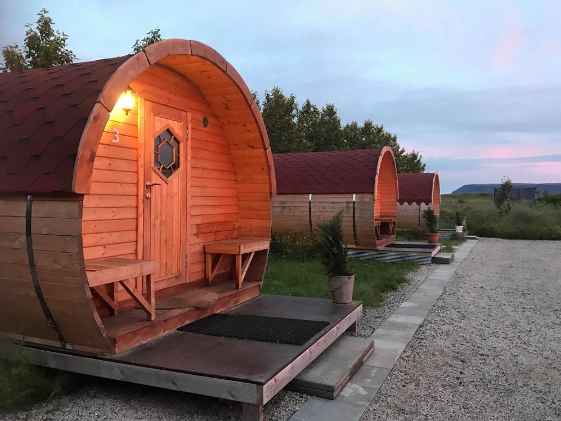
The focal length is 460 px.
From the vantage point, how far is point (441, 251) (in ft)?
49.7

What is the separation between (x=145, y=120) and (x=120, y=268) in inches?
73.8

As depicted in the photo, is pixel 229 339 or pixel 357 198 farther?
pixel 357 198

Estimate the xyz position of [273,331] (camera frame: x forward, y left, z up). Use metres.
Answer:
(4.87, 0.07, -1.28)

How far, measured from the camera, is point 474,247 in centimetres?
1712

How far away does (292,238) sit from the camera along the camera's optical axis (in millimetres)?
13298

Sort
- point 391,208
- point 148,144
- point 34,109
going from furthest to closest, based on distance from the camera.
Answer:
point 391,208, point 148,144, point 34,109

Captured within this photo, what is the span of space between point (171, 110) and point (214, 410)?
3471 millimetres

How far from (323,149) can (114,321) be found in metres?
26.3

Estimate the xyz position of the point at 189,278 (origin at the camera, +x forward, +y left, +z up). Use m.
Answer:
(6.08, 1.20, -0.90)

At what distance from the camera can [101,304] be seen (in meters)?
4.59

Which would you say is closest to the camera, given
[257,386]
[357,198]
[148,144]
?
[257,386]

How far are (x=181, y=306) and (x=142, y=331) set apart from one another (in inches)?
30.4

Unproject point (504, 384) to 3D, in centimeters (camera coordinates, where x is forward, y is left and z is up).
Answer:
(459, -224, -173)

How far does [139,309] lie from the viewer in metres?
4.99

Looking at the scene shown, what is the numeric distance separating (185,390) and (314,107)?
93.9 ft

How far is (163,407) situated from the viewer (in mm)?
3876

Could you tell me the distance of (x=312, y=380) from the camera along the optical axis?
4241mm

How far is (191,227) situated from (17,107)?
98.1 inches

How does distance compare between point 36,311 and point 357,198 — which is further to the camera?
point 357,198

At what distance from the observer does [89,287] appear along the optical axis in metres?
3.67

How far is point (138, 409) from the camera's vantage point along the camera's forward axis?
3.83m

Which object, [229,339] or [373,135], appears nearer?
[229,339]
